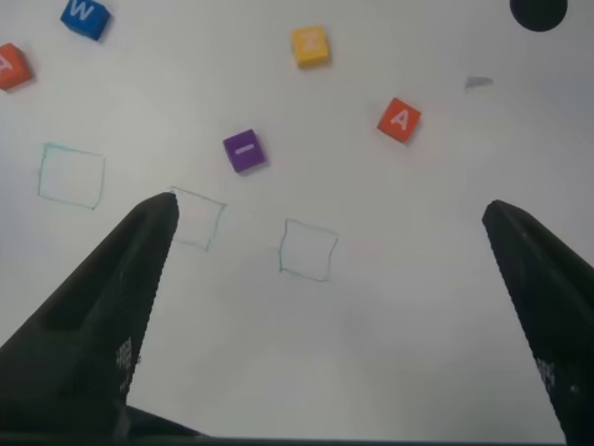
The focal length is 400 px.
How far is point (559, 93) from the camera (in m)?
0.40
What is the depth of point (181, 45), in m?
0.38
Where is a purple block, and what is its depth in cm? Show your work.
Position in the image: (243, 148)
Opposite edges: (237, 135), (250, 166)
Apparent size = √((250 − 237)² + (166 − 135)²) = 34 px
Actual size ≈ 3.0 cm
Distance = focal length × actual size ÷ apparent size = 400 × 3.0 ÷ 34 = 35.3 cm
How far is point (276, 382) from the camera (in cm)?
37.5
